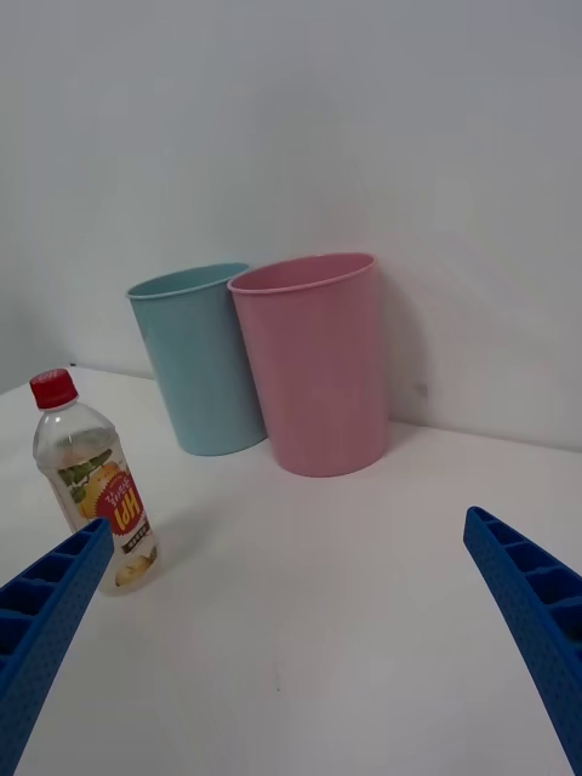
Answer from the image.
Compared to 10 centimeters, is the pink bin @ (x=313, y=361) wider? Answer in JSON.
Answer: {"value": true}
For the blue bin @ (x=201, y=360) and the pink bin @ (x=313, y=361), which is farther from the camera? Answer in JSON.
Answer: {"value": "blue bin"}
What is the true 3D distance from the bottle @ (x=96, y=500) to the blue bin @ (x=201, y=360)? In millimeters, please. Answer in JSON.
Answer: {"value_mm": 230}
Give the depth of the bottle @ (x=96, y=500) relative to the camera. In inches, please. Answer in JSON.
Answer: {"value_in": 15.7}
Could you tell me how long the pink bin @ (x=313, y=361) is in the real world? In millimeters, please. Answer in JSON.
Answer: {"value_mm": 270}
